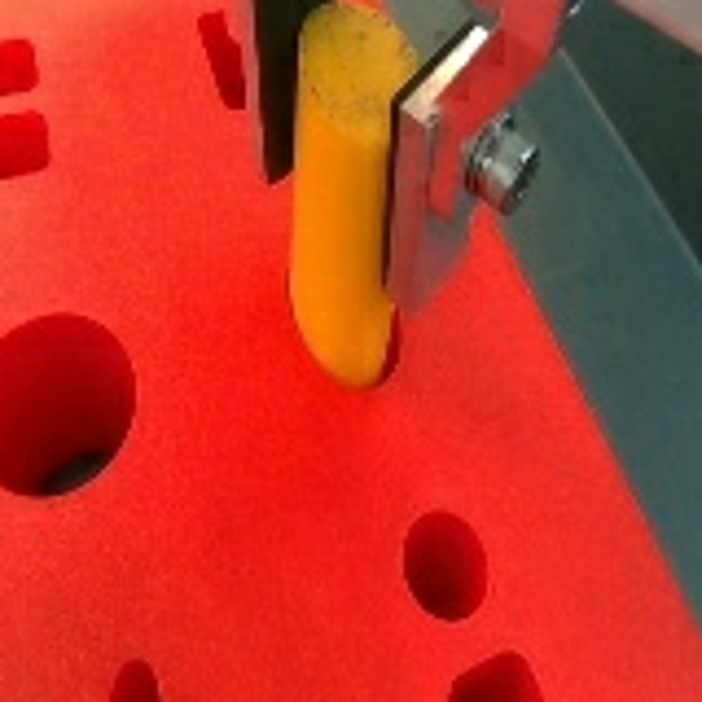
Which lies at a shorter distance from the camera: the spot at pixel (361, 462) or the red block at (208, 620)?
The red block at (208, 620)
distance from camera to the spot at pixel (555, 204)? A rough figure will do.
270 mm
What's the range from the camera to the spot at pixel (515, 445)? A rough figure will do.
159 mm
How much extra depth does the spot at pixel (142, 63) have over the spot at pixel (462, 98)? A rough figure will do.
89 mm
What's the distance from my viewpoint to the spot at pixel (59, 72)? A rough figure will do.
190 mm
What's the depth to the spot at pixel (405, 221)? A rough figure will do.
124 mm
